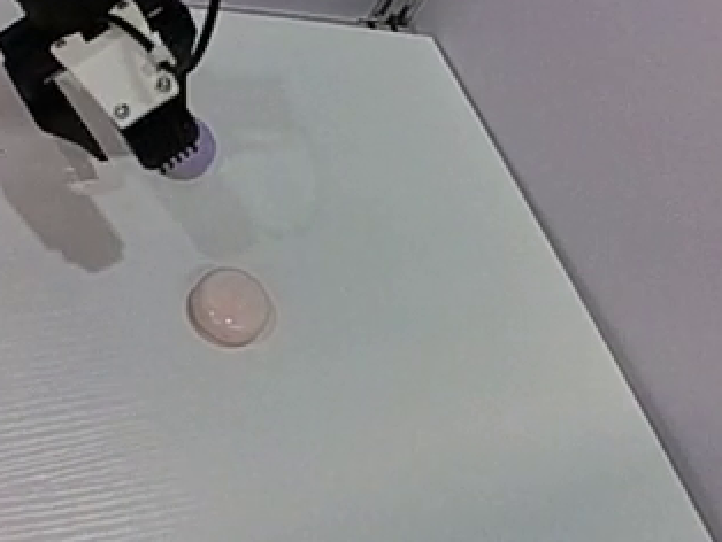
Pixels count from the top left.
In this picture, how far from the camera is the point at x=242, y=488?
approx. 42.9 centimetres
From the camera, how far is the point at x=265, y=53?
approx. 66.0 centimetres
Which is farther away in this picture, the point at x=226, y=467 or the point at x=438, y=127?
the point at x=438, y=127
Could you tell me how far apart the point at x=265, y=53 and the point at x=695, y=279 really are?
approx. 40.3 centimetres
Tell me the distance from the viewpoint to the point at x=681, y=118.
approx. 55.5 centimetres
Range to the point at x=695, y=279?
approx. 55.7 centimetres
Can you measure the point at x=438, y=127 to the point at x=226, y=467?
approx. 39.4 centimetres
distance camera the point at x=339, y=262
approx. 55.8 centimetres
